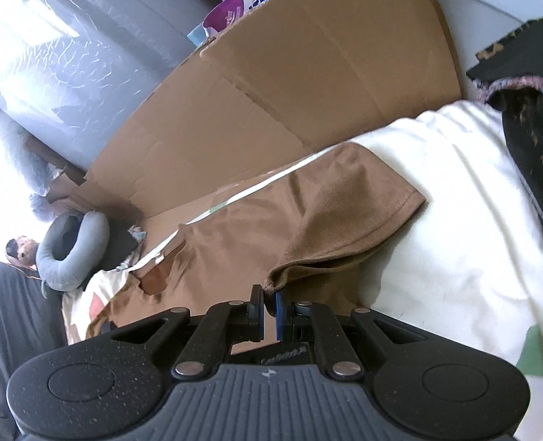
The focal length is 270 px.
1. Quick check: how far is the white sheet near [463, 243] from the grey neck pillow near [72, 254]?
~76.2 centimetres
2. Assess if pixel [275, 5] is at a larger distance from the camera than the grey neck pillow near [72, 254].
no
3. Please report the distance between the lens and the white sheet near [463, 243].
~17.4 centimetres
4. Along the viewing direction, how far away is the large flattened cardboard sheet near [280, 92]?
~28.2 centimetres
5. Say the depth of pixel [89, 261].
~55.5 centimetres
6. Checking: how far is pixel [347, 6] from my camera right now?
~16.8 centimetres
